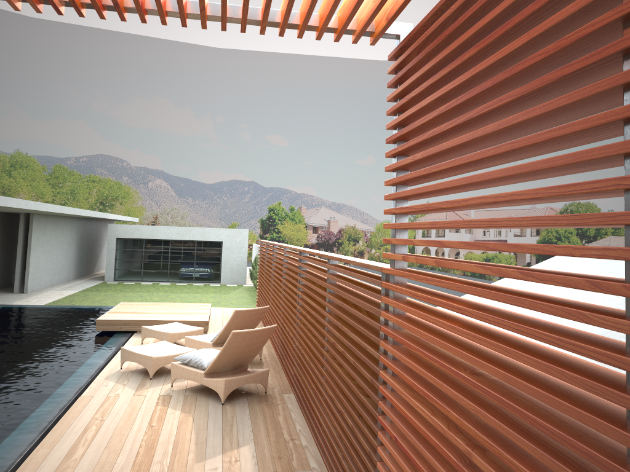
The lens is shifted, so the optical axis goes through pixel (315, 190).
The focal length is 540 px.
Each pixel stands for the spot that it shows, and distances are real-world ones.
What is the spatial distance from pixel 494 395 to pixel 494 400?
2cm

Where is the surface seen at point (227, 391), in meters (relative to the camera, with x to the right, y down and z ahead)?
(-0.97, 2.24, 6.05)

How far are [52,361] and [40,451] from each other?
337 centimetres

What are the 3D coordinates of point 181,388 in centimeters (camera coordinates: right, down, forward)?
(-162, 240, 658)

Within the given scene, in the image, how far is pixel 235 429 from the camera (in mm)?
5271

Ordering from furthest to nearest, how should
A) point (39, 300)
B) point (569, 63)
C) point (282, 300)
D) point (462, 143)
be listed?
point (39, 300), point (282, 300), point (462, 143), point (569, 63)

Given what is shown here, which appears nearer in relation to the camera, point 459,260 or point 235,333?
point 459,260

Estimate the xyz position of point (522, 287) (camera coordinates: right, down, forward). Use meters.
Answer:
(5.31, 2.48, 13.90)

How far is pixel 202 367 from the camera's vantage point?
21.0 ft

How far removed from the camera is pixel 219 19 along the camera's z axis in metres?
3.10

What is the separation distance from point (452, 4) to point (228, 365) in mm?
5148

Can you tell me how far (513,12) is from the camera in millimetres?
1954

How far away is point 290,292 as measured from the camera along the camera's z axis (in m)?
7.27

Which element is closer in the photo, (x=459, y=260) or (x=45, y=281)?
(x=459, y=260)

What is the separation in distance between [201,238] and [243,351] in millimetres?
21373

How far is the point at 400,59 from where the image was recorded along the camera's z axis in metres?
3.08

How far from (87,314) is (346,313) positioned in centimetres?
947

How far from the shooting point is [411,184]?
10.1ft

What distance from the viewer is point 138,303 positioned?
12.2 metres

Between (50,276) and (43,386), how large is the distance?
59.2ft

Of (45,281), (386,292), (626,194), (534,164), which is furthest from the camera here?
(45,281)

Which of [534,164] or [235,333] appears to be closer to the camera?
[534,164]

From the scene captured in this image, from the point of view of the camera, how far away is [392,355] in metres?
3.07
